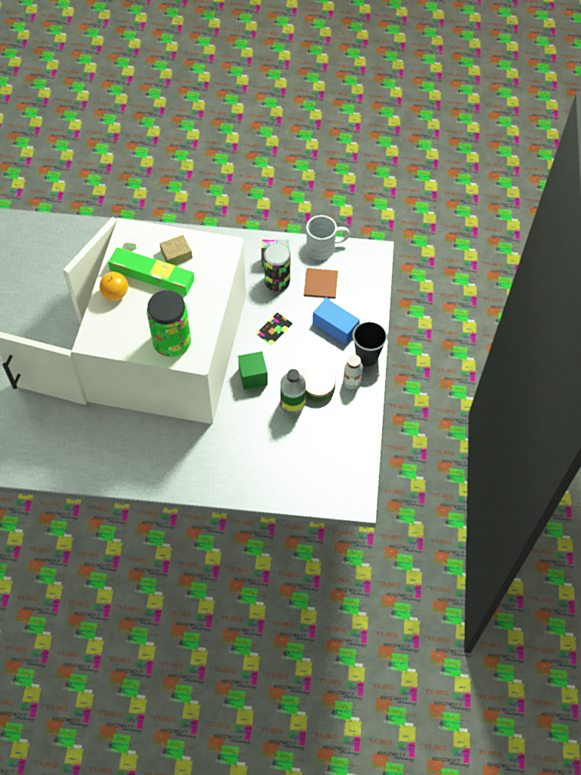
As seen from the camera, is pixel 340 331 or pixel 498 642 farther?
pixel 498 642

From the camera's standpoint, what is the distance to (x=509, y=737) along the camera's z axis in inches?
119.20

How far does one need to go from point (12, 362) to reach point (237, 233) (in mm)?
700

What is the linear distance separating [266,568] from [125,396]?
1.029 meters

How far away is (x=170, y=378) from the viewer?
2331 mm

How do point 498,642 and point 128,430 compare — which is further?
point 498,642

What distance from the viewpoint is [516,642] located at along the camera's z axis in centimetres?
316.2

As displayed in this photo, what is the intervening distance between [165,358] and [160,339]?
72 mm

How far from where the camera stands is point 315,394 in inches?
98.15

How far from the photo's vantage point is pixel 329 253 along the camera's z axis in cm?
271.2

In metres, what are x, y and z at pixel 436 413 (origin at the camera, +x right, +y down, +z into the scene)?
(0.490, 0.088, 3.542)

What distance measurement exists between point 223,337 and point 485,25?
2663 millimetres

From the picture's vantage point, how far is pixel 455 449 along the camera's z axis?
3.476 meters

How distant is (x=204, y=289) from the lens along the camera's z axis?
2.398 meters

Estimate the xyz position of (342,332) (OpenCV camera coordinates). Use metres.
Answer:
(0.126, -0.134, 2.567)

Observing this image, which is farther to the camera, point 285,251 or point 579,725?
point 579,725

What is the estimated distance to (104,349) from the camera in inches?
91.25
